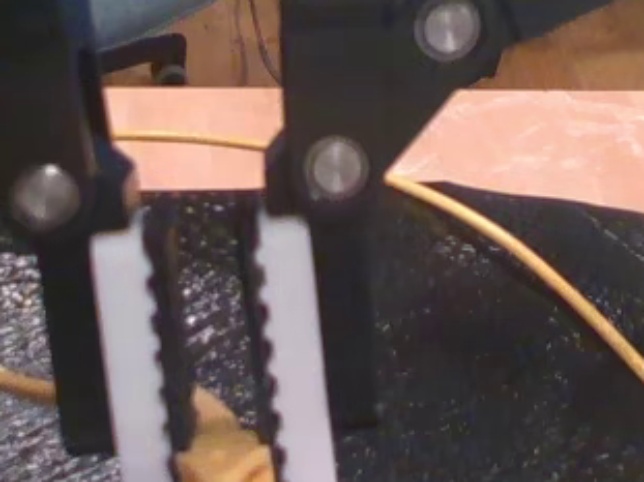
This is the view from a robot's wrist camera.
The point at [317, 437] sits 14.2 centimetres from the camera.
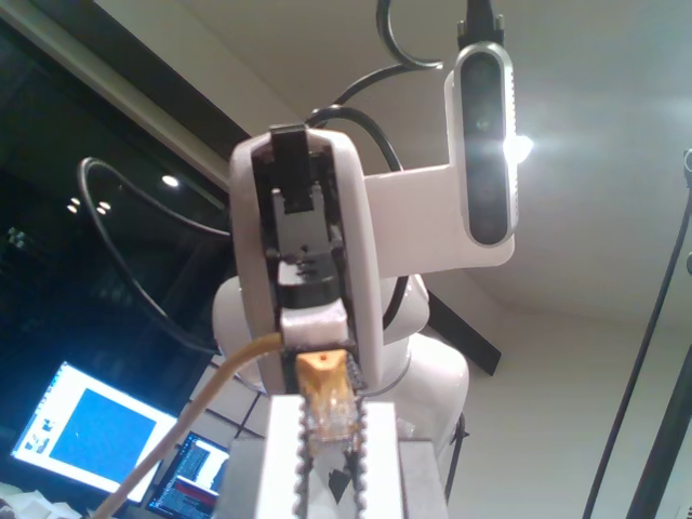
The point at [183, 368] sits 285.9 centimetres from the camera.
